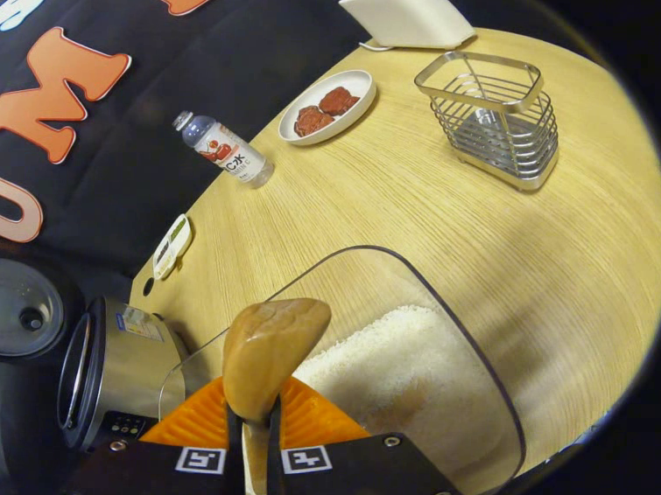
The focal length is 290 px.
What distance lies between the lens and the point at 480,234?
211mm

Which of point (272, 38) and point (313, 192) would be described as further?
point (272, 38)

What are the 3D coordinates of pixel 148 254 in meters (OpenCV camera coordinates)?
(-0.591, 0.028, 0.776)

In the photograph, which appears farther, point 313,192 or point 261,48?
point 261,48

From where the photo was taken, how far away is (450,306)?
0.656 ft

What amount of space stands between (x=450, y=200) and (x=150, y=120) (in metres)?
0.65

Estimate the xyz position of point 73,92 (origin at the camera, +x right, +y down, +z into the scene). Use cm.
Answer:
(-54.1, -42.5, 33.2)

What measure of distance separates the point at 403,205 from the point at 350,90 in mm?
328

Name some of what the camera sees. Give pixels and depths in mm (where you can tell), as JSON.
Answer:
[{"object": "wooden spoon", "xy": [271, 353], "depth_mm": 86}, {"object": "clear glass dish", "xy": [476, 366]}, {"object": "worktop", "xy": [432, 190], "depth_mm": 260}, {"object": "plate", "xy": [325, 108], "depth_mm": 440}, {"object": "chopstick holder", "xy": [498, 116]}, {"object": "toaster", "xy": [407, 10]}]

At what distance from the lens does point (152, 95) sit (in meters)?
0.45

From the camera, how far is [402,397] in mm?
180

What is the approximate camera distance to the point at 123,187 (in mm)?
575

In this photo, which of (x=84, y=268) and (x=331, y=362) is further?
(x=84, y=268)

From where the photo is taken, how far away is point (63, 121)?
14.31 inches

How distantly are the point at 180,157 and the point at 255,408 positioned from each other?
0.70 meters

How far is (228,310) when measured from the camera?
1.163 feet

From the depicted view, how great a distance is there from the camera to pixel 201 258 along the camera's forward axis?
484 millimetres

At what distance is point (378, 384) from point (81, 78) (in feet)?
2.66
